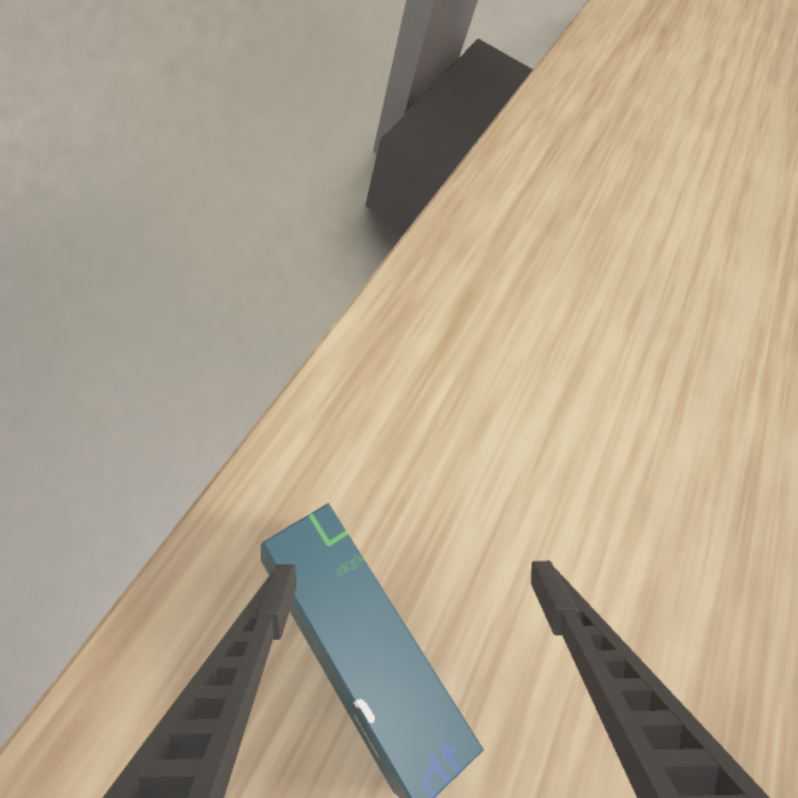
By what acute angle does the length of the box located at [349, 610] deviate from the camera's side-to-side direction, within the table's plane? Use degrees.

55 degrees.

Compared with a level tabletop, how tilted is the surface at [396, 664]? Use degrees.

0 degrees.

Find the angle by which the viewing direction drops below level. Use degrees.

60 degrees.

